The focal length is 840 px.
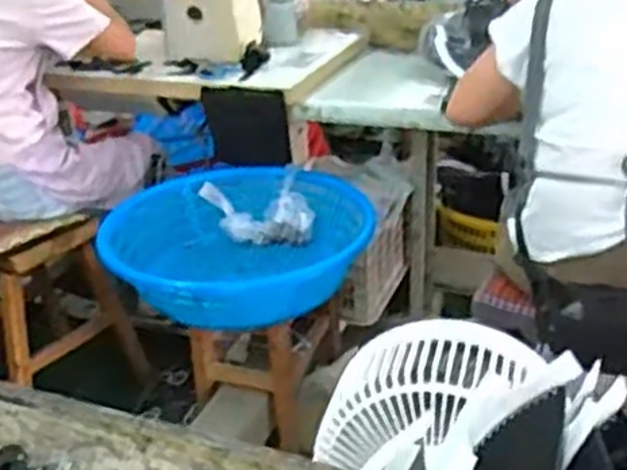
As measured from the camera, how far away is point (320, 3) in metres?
2.25

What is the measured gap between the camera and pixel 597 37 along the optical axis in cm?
126.7

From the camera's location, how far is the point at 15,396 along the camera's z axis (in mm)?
757

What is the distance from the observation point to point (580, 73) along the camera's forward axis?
1283 mm

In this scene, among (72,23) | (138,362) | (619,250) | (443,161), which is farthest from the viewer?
(443,161)

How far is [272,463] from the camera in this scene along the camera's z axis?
2.123ft

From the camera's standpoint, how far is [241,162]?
2.00 metres

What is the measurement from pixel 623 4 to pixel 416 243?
1001mm

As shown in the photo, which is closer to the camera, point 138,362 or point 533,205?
point 533,205

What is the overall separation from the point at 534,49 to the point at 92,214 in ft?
3.29

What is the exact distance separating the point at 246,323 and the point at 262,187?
16.29 inches

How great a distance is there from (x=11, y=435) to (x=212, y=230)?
1.11 meters

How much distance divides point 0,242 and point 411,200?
98.6 cm

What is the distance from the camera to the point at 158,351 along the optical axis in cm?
218.3

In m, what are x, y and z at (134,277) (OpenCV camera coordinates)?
(-0.345, 0.082, 1.618)

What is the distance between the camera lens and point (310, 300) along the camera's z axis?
1.64 meters

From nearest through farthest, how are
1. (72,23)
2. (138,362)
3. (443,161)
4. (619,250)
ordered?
(619,250) < (72,23) < (138,362) < (443,161)

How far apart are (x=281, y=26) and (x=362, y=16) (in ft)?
0.78

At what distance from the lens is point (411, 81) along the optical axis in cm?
187.8

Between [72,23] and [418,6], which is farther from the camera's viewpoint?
[418,6]

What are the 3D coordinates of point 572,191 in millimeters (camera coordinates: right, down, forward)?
(395, -67, 1287)

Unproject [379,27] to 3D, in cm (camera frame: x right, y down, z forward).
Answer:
(17.2, -54.6, 221.2)

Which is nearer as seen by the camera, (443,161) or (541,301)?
(541,301)
